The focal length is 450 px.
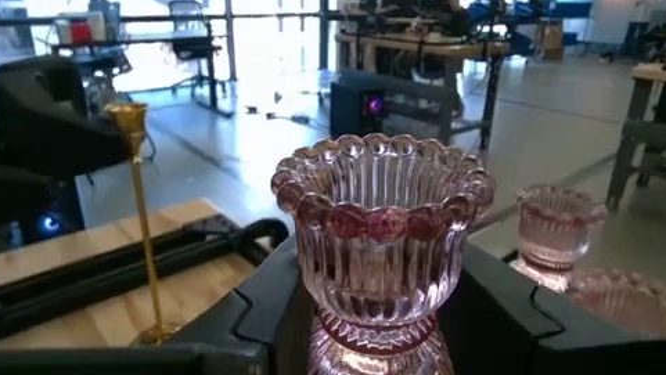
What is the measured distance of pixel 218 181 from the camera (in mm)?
2864

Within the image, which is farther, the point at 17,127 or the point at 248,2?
the point at 248,2

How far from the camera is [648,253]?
2.131 meters

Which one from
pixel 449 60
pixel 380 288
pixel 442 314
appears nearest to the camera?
pixel 380 288

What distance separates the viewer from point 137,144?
35.1 centimetres

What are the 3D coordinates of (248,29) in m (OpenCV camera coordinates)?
(-0.927, -1.736, 4.880)

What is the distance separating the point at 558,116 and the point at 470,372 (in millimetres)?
4731

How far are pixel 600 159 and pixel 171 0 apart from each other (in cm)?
416.8

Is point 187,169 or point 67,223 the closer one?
point 67,223

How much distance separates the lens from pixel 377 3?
145.78 inches

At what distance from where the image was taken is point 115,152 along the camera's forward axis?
0.671ft

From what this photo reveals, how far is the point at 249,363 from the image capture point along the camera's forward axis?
5.1cm

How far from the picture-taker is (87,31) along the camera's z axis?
136.94 inches

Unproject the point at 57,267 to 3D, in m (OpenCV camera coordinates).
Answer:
(-0.326, 0.095, 0.530)

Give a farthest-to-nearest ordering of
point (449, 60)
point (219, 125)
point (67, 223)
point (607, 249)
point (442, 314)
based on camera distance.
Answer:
1. point (219, 125)
2. point (449, 60)
3. point (607, 249)
4. point (67, 223)
5. point (442, 314)

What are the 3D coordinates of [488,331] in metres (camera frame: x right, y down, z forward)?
(0.026, 0.024, 0.074)

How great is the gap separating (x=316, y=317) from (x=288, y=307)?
0.016 metres

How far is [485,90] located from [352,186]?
12.070ft

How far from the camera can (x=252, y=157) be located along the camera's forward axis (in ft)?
10.846

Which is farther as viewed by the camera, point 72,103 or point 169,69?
point 169,69

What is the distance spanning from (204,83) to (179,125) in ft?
3.084

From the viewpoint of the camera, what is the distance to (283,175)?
82mm

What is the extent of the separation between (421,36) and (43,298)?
10.280 ft
